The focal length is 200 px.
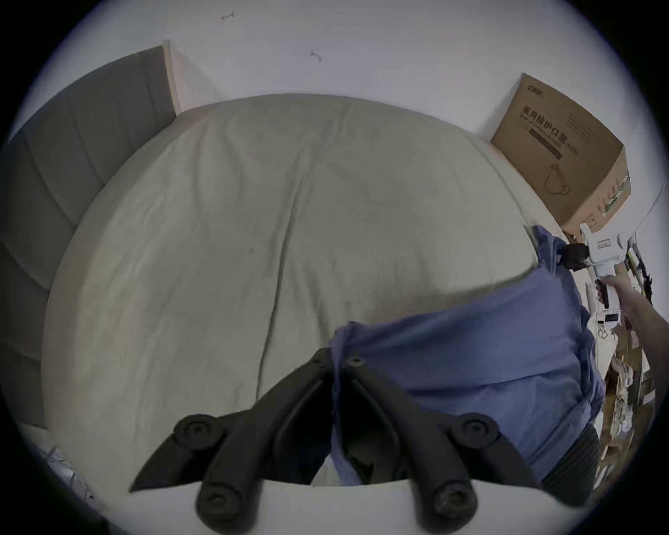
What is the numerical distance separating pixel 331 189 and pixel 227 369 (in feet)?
0.784

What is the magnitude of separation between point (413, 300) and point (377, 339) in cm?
5.4

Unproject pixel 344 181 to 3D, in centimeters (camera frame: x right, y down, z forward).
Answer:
(1.4, -12.4, 26.6)

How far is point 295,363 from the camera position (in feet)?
0.478

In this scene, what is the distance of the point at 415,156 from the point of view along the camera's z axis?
34.9 centimetres

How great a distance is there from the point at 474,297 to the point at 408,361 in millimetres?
113

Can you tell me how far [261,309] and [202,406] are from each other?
104 millimetres

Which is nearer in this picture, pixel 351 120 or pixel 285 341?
pixel 285 341

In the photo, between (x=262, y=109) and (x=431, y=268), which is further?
(x=262, y=109)

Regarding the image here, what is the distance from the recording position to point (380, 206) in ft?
0.814

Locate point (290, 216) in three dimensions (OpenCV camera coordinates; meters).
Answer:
(-0.052, -0.060, 0.221)

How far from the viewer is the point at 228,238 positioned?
197mm

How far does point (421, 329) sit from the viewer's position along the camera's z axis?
6.88 inches

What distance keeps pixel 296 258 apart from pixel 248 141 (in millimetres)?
299

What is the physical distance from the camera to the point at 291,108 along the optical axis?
0.435m

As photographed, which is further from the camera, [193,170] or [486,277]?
[193,170]

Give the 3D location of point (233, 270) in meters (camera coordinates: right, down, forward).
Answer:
(-0.099, 0.002, 0.179)

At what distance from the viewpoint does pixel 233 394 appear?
0.125m

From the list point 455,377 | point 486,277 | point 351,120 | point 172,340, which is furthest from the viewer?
point 351,120

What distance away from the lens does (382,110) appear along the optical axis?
1.719ft

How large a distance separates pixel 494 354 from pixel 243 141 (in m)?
0.531

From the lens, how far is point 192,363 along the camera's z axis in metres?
0.130

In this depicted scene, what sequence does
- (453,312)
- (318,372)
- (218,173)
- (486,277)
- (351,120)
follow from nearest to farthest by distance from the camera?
1. (318,372)
2. (453,312)
3. (486,277)
4. (218,173)
5. (351,120)
